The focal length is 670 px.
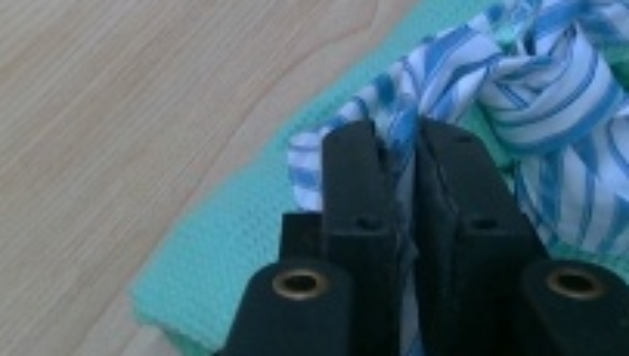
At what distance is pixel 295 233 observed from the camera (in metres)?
0.090

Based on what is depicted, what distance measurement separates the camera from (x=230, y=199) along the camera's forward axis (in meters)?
0.181

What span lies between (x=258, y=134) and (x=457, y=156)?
0.116 meters

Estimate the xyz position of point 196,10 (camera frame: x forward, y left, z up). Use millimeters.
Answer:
(218, 38, 55)

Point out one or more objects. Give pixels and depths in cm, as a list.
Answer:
- blue-and-white striped cloth strip (574, 100): 11.2 cm

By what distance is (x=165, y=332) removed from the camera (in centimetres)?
17.5

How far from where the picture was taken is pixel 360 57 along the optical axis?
0.206 metres

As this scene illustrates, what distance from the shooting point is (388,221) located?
7.9cm

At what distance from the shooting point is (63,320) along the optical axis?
182 millimetres

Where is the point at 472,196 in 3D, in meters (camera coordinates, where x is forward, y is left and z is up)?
(0.080, -0.019, -0.002)

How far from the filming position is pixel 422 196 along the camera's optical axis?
3.59 inches

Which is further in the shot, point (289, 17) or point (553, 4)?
point (289, 17)

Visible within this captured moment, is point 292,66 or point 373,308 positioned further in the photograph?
point 292,66

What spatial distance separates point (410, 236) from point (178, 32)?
14.2 centimetres

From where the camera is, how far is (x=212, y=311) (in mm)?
168

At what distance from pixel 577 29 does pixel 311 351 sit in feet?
0.261

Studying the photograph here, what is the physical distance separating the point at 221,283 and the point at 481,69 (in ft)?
0.296

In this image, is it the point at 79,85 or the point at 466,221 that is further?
the point at 79,85
